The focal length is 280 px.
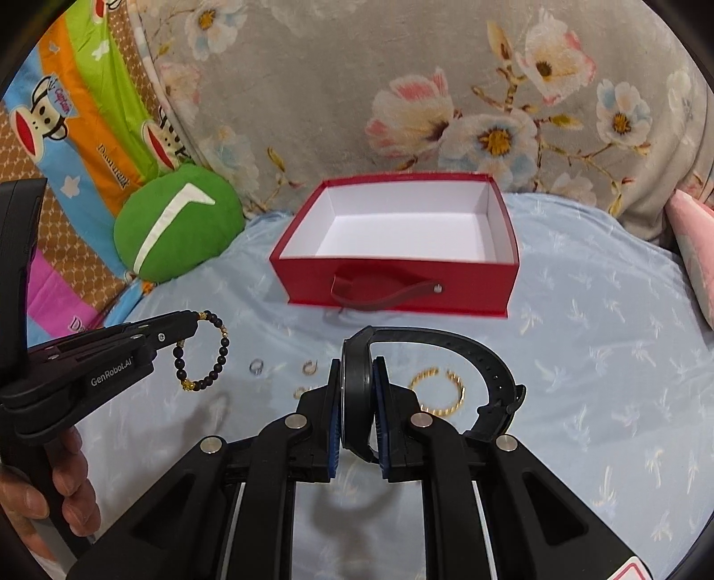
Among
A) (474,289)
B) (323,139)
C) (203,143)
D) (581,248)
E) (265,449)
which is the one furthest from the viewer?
(203,143)

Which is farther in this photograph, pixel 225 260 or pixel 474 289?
pixel 225 260

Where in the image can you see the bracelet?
(222, 353)

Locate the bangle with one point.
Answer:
[439, 393]

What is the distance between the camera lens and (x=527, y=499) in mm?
41

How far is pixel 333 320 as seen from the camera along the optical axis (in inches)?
15.17

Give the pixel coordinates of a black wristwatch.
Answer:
(358, 401)

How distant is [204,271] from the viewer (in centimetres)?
56.7

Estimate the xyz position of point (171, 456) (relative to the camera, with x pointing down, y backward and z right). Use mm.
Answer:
(193, -243, -232)

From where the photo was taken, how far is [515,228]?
446 mm

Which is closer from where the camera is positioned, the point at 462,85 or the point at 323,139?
the point at 462,85

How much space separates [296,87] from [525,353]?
58.8cm

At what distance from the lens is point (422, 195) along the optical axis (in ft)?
1.599

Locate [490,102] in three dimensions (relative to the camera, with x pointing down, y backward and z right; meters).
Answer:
(-0.361, -0.368, 0.241)

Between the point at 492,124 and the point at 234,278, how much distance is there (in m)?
0.589

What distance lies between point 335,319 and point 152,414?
311 mm

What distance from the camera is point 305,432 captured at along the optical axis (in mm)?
70

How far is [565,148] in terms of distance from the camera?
38.2 centimetres

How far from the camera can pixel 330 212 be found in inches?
21.54

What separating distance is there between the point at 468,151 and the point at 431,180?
0.119m
